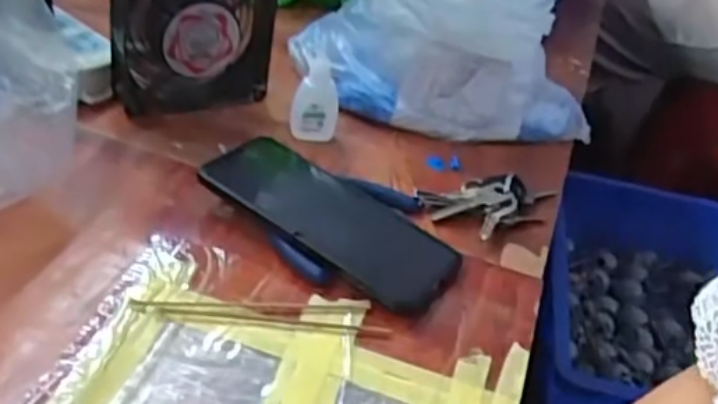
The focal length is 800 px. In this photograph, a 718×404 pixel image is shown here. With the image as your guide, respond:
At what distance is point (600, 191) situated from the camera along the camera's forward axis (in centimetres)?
114.0

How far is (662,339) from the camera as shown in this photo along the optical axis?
3.310 ft

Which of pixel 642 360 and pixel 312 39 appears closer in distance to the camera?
pixel 312 39

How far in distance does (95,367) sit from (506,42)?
40.6 cm

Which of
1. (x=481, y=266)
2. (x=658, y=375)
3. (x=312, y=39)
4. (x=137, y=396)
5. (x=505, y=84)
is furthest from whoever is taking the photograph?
(x=658, y=375)

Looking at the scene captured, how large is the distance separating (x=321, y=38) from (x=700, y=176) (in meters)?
1.274

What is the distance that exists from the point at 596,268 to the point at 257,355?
2.487ft

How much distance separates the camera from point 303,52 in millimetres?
773

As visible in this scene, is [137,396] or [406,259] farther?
[406,259]

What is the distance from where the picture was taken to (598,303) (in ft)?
3.407

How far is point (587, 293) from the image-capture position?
1071mm

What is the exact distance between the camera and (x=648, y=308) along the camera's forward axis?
3.487 feet

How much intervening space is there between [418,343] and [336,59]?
0.333 m

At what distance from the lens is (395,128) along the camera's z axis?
68.9 centimetres

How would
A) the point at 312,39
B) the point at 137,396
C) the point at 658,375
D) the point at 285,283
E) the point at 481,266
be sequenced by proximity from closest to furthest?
the point at 137,396, the point at 285,283, the point at 481,266, the point at 312,39, the point at 658,375

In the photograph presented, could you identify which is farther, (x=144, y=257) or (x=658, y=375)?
(x=658, y=375)

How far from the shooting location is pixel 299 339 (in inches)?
18.12

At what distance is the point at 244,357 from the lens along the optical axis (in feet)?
1.445

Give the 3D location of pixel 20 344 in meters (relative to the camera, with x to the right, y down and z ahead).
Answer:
(-0.184, 0.078, 0.430)

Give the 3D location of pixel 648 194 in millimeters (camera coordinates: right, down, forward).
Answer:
(407, -11, 1148)

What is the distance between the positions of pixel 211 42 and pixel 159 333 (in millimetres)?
296

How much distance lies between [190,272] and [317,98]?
0.205 m

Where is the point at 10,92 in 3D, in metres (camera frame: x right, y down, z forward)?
(-0.239, -0.075, 0.545)
